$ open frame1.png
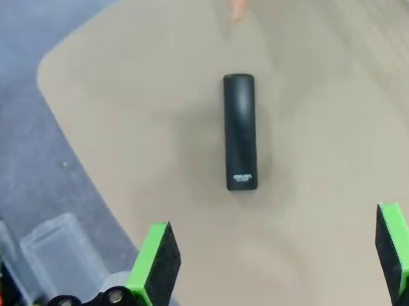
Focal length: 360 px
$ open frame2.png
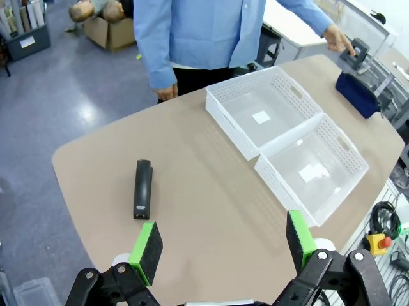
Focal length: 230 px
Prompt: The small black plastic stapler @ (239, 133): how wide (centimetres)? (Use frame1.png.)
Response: 2.8 cm

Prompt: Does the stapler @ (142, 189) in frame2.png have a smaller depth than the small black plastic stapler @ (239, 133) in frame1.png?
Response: No

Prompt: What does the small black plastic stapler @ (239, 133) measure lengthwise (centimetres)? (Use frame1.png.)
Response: 11.0 cm

